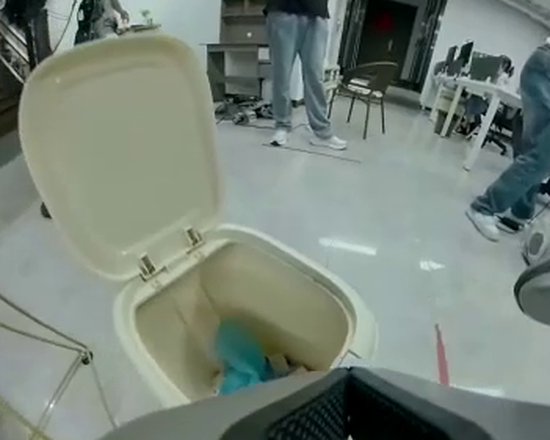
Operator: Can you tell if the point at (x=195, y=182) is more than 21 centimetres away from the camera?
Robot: Yep.
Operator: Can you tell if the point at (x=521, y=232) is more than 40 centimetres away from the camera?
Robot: Yep.
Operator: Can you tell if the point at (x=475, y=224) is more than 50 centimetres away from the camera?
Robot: Yep.
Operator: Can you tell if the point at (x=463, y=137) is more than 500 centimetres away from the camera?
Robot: Nope.
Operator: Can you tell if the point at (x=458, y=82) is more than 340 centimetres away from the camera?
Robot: Nope.
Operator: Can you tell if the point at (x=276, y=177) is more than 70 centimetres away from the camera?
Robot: Yep.
